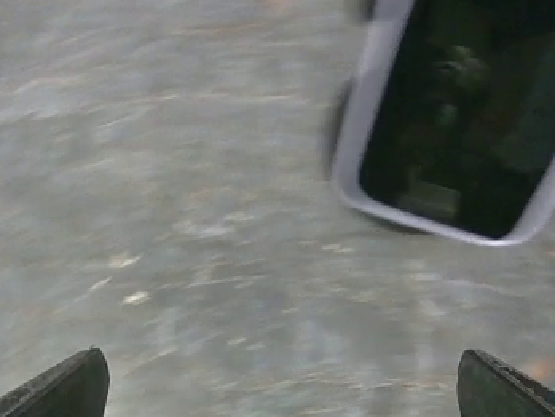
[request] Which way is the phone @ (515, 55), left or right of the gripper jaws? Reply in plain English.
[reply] That's right.
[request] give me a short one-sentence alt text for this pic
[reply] a blurry view from a gripper of a phone-like device with a pale rim lying on a mottled grey surface.
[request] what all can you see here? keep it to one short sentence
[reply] a phone-like device with a dark screen, a grey streaky surface, and two dark gripper fingertips.
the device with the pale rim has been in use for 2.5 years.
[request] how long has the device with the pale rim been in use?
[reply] 2.5 years
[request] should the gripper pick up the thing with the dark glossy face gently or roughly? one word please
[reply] gently
